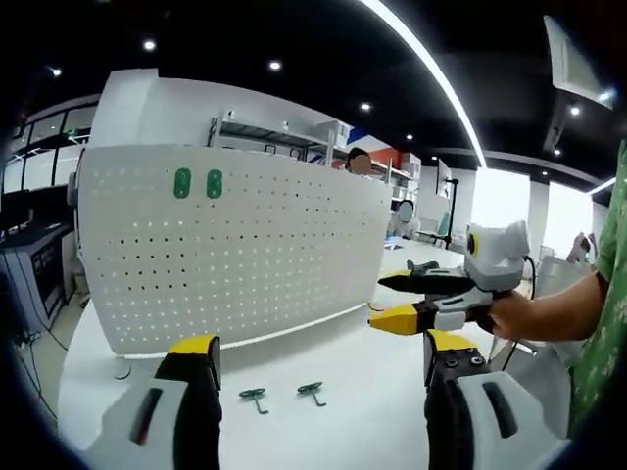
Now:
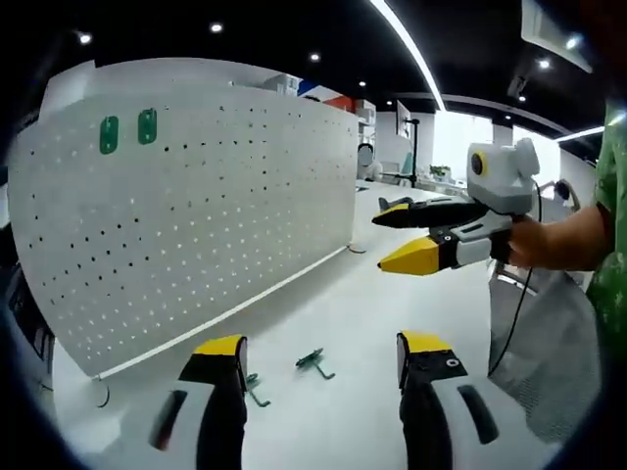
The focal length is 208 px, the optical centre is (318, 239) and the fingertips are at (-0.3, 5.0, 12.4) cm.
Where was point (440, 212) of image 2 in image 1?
[435, 282]
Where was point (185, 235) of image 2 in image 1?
[232, 273]
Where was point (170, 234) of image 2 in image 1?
[221, 270]
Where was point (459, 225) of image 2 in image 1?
[445, 297]
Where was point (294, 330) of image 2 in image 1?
[304, 364]
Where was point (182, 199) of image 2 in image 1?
[234, 245]
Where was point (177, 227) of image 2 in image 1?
[228, 267]
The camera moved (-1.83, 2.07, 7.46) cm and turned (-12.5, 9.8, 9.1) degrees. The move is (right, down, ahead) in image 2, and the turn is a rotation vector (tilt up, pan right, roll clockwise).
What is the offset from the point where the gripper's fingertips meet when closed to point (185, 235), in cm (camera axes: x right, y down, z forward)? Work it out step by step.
In image 1: (232, 273)
Lens distortion: too large to triangulate
Estimated depth: about 23.9 cm
Right of the camera: about -17.9 cm
Down from the camera: about -0.6 cm
From the fingertips = (right, down, depth) - fingertips = (-17.9, -0.6, 23.9) - (-0.3, 5.0, 12.4) = (-17.6, -5.6, 11.5) cm
Would closing now pinch that exact spot? no
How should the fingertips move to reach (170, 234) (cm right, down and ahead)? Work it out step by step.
In image 1: (221, 270)
Lens distortion: too large to triangulate
Estimated depth: about 22.1 cm
Right of the camera: about -19.2 cm
Down from the camera: about -0.7 cm
From the fingertips = (right, down, depth) - fingertips = (-19.2, -0.7, 22.1) - (-0.3, 5.0, 12.4) = (-18.9, -5.7, 9.7) cm
Would closing now pinch that exact spot? no
